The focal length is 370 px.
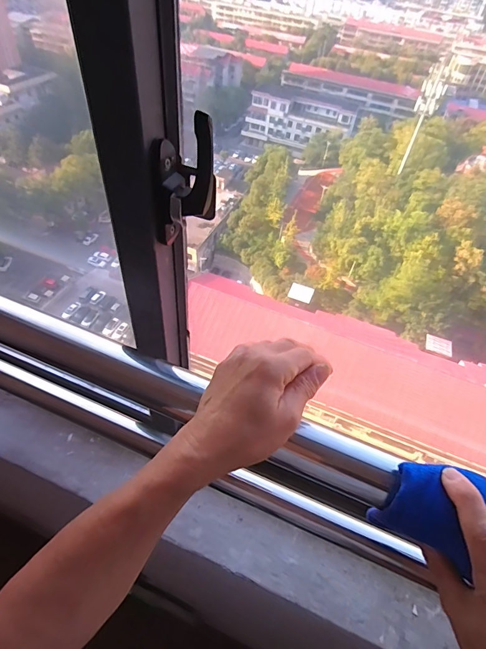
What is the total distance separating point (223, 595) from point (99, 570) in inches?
44.99

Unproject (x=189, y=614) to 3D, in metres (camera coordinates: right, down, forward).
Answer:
(-0.168, 0.913, 1.177)

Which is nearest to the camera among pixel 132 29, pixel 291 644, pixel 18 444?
pixel 132 29

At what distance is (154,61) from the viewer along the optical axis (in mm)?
246

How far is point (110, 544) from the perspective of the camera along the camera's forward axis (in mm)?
288

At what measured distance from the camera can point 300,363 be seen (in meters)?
0.32

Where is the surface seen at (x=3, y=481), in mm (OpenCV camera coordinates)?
(-1069, 699, 1665)

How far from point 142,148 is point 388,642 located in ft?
2.17

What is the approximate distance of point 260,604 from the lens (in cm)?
121.5

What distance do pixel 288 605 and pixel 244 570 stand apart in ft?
2.85

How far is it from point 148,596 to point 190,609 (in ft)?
0.46

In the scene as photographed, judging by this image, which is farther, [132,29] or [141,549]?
[141,549]

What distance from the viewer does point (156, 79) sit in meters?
0.25

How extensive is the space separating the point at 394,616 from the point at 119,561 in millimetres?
448

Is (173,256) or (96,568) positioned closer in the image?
(96,568)

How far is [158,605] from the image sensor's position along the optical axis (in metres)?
1.16

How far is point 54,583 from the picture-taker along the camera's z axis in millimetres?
281

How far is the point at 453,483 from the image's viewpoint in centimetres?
29.4

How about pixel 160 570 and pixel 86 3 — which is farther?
pixel 160 570

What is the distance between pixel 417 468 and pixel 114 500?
0.804 ft

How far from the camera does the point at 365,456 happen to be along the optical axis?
0.34m

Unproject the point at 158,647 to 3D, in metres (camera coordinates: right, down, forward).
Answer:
(-0.255, 0.976, 1.130)

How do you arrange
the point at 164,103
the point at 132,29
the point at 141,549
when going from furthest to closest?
the point at 141,549, the point at 164,103, the point at 132,29
